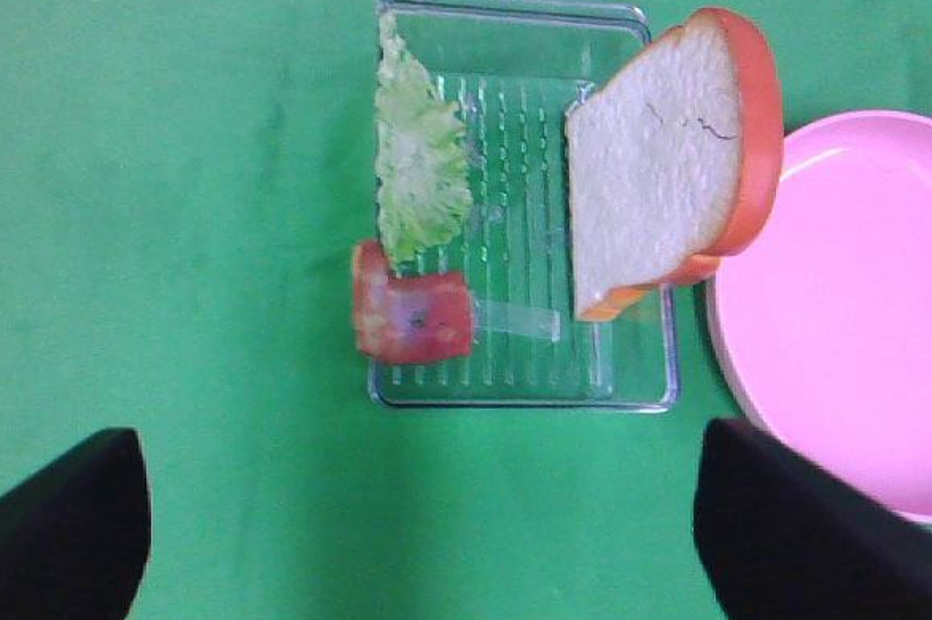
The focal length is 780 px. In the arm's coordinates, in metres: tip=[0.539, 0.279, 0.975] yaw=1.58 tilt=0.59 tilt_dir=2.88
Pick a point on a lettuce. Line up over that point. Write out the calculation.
Lettuce: at (420, 166)
Going straight down, the gripper lands at: (312, 449)
Offset right in the picture ≈ 0.048 m
Offset up in the picture ≈ 0.138 m
Picture right, in the arm's axes = (cos(yaw), sin(yaw)) = (cos(1.58), sin(1.58)) = (-0.009, 1.000)
Picture up, in the arm's axes = (-sin(yaw), cos(yaw)) = (-1.000, -0.009)
Move = offset right × picture right + offset up × picture up = 0.048 × (-0.009, 1.000) + 0.138 × (-1.000, -0.009) = (-0.138, 0.047) m
Goal = tip + move = (0.539, 0.279) + (-0.138, 0.047) = (0.401, 0.326) m
Distance to move = √((-0.138)² + 0.047²) = 0.146 m
Lined up already (within 0.02 m)? 0.146 ≥ 0.02, so no
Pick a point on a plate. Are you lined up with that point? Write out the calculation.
Plate: at (837, 293)
Going straight down, the gripper lands at: (312, 449)
Offset right in the picture ≈ 0.271 m
Offset up in the picture ≈ 0.085 m
Picture right, in the arm's axes = (cos(yaw), sin(yaw)) = (cos(1.58), sin(1.58)) = (-0.009, 1.000)
Picture up, in the arm's axes = (-sin(yaw), cos(yaw)) = (-1.000, -0.009)
Move = offset right × picture right + offset up × picture up = 0.271 × (-0.009, 1.000) + 0.085 × (-1.000, -0.009) = (-0.087, 0.270) m
Goal = tip + move = (0.539, 0.279) + (-0.087, 0.270) = (0.452, 0.549) m
Distance to move = √((-0.087)² + 0.270²) = 0.284 m
Lined up (within 0.02 m)? 0.284 ≥ 0.02, so no
